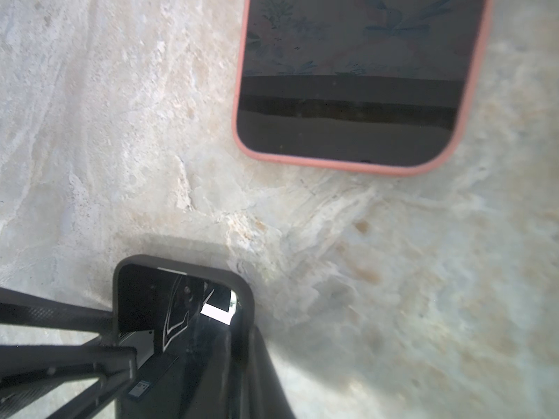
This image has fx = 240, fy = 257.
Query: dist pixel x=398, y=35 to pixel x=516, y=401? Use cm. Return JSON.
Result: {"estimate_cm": 11.3}
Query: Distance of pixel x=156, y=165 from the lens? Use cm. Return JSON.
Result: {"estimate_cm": 11.2}
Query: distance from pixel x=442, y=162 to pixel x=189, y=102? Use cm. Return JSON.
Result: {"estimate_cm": 10.0}
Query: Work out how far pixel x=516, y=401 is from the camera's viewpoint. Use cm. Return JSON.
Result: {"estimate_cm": 8.8}
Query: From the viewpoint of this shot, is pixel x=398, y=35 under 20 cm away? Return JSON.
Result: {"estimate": true}
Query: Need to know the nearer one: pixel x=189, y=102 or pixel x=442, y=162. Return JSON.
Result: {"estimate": "pixel x=442, y=162"}
